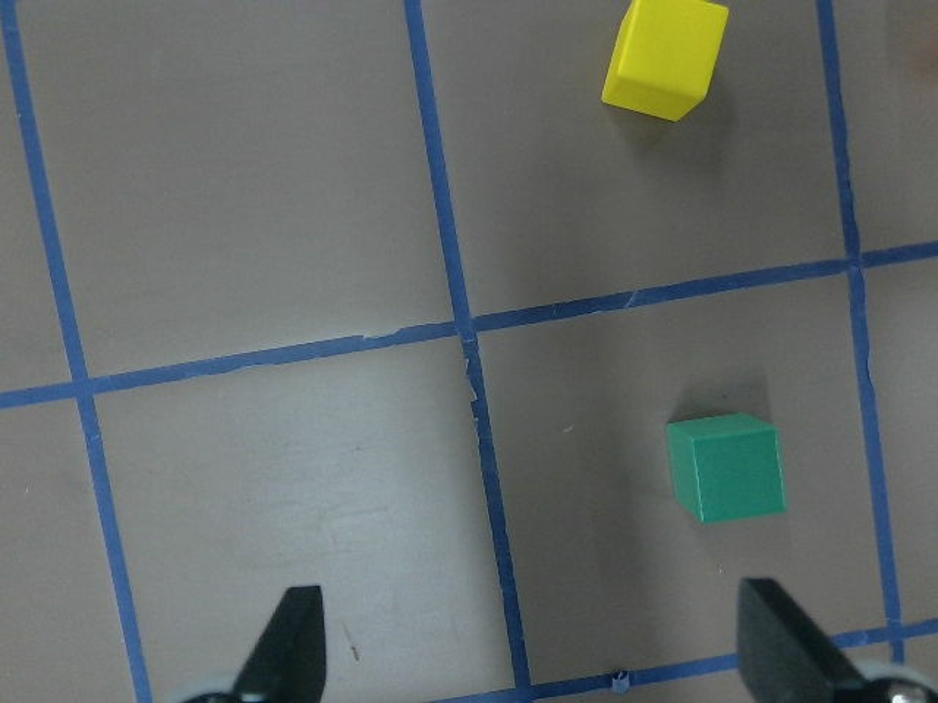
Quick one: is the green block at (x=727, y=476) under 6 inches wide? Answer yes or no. Yes.
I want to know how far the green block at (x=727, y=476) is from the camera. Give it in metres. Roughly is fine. Its depth is about 0.37 metres.
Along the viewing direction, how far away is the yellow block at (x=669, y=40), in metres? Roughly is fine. 0.36 metres, roughly.
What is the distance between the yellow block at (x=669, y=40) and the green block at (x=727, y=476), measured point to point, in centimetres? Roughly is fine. Roughly 23 centimetres.
